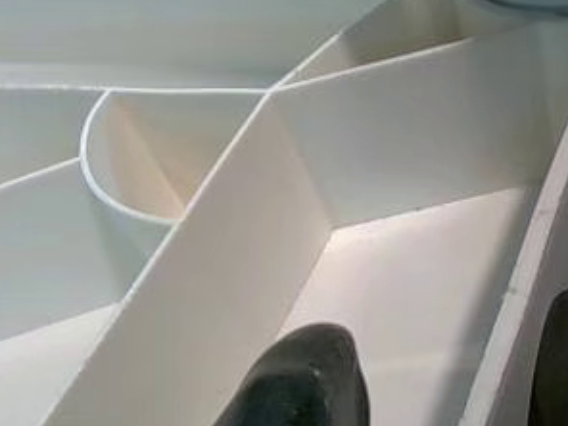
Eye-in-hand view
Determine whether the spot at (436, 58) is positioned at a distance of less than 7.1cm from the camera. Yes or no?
No.
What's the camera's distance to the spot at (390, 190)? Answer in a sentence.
The photo places the spot at (390, 190) at a depth of 16cm.
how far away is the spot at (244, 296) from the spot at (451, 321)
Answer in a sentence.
Measured in 3D, the distance from the spot at (451, 321) to the spot at (244, 296) is 4cm.
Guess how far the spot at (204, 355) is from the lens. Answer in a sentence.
From the viewpoint of this photo, the spot at (204, 355) is 13cm away.
